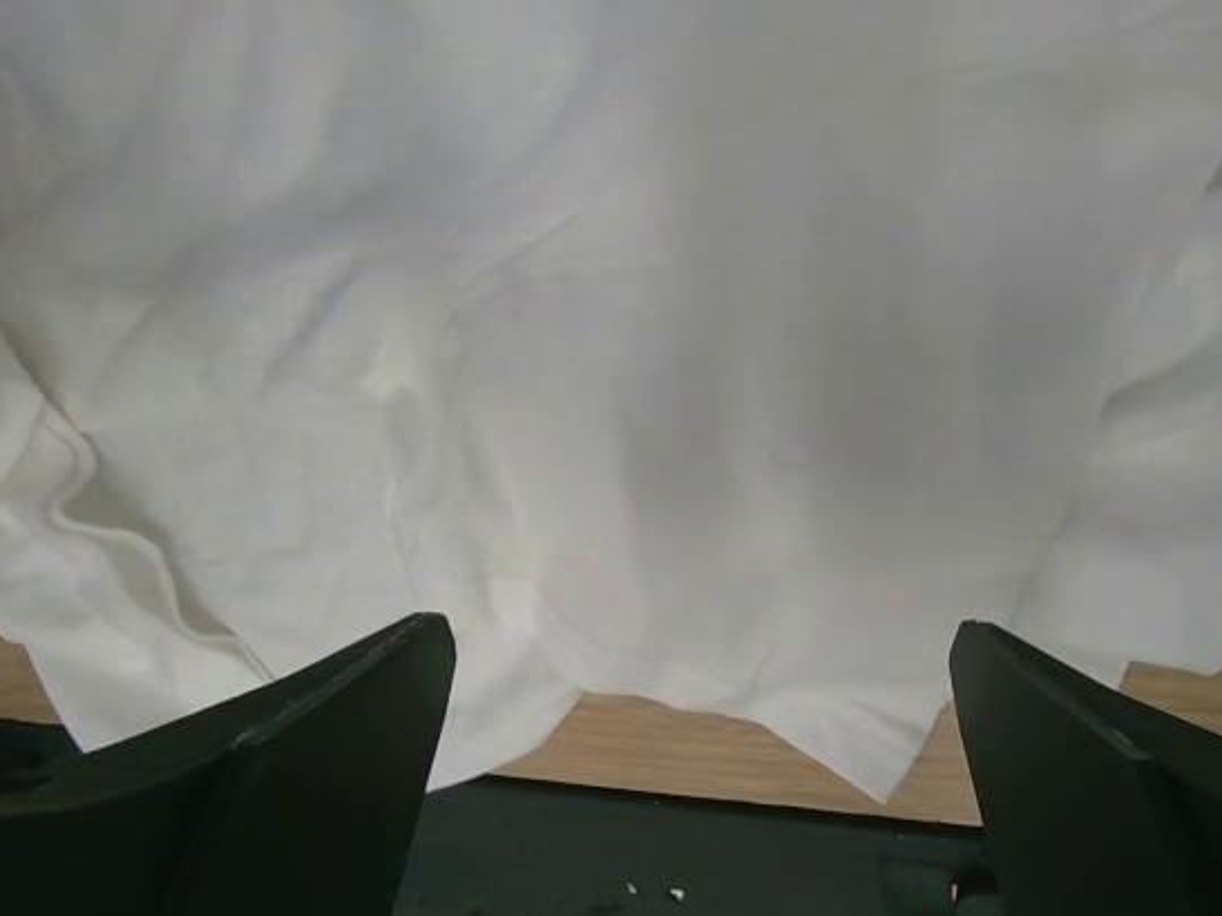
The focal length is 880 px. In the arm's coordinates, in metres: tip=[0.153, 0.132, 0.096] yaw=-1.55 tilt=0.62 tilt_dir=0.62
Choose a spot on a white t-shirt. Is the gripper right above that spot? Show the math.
White t-shirt: at (720, 347)
Spot straight below the gripper: (826, 491)
Error right in the image ≈ -0.029 m
Error up in the image ≈ 0.035 m
Image right, in the arm's axes = (cos(yaw), sin(yaw)) = (cos(-1.55), sin(-1.55)) = (0.021, -1.000)
Image up, in the arm's axes = (-sin(yaw), cos(yaw)) = (1.000, 0.021)
Move = error right * image right + error up * image up = -0.029 * (0.021, -1.000) + 0.035 * (1.000, 0.021) = (0.034, 0.030) m
Goal = tip + move = (0.153, 0.132) + (0.034, 0.030) = (0.187, 0.162) m
Distance to move = sqrt(0.034^2 + 0.030^2) = 0.045 m
Lined up (within 0.02 m)? 0.045 >= 0.02, so no
